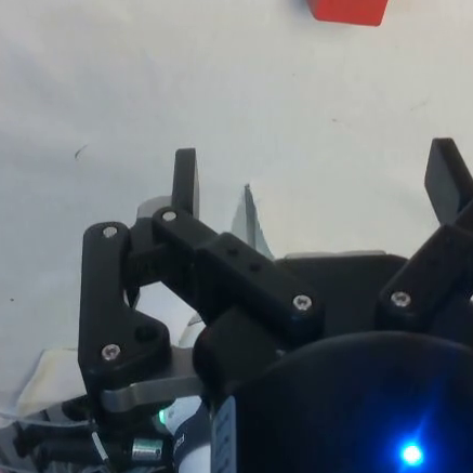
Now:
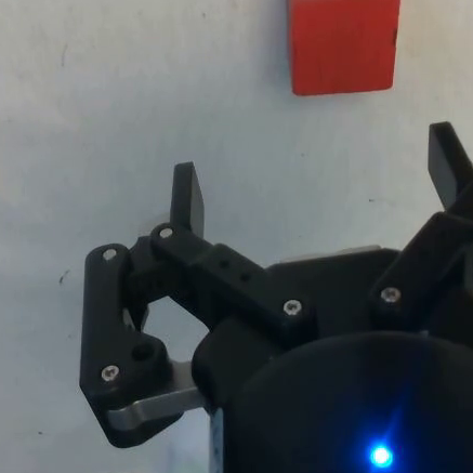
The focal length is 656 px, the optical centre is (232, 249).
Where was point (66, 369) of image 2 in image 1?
[54, 239]
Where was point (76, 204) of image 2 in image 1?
[108, 86]
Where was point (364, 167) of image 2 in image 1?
[335, 90]
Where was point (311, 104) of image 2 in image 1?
[309, 33]
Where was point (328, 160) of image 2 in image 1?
[311, 81]
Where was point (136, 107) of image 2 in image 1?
[180, 12]
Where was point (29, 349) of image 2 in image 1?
[28, 215]
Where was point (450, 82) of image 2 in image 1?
[407, 34]
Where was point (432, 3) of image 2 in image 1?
out of view
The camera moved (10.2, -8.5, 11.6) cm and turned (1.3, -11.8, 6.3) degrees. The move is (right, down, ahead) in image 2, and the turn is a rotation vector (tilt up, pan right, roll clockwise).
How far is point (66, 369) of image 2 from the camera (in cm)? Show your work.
Match in image 1: (54, 239)
Lens distortion: small
With the camera's turn undone = (54, 239) rotated by (-1.3, 11.8, -6.3) degrees = (194, 266)
Parallax in x = 194 - 66 = 128 px
Pixels from centre = 194 - 232 = -38 px
Depth = (focal length * move right - pixels from centre * move ahead) / parallax = (656 * 10.2 - (-38) * 11.6) / 128 = (6691.2 - (-440.8)) / 128 = 7132 / 128 = 55.7 cm
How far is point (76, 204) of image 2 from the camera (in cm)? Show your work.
Match in image 1: (108, 86)
Lens distortion: small
With the camera's turn undone = (108, 86) rotated by (-1.3, 11.8, -6.3) degrees = (229, 112)
Parallax in x = 229 - 76 = 153 px
Pixels from centre = 229 - 232 = -3 px
Depth = (focal length * move right - pixels from centre * move ahead) / parallax = (656 * 10.2 - (-3) * 11.6) / 153 = (6691.2 - (-34.8)) / 153 = 6726 / 153 = 44.0 cm
